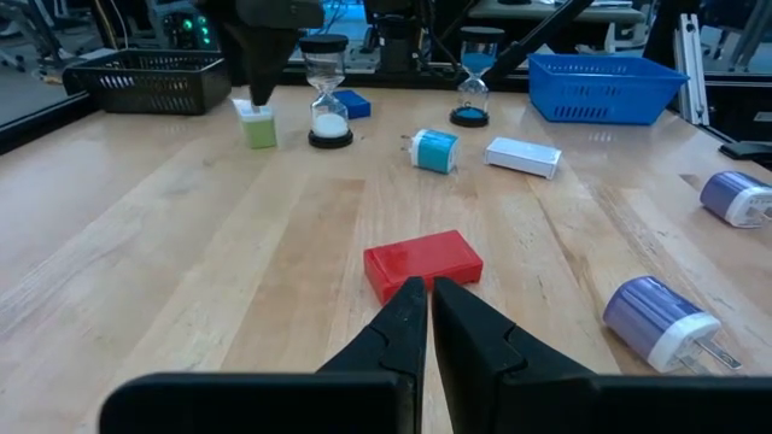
the white block @ (x=526, y=157) span = 6.0 cm
the red block @ (x=436, y=254)/the white block @ (x=526, y=157) farther from lens = the white block
camera-to-hourglass @ (x=480, y=37) distance = 39.8 cm
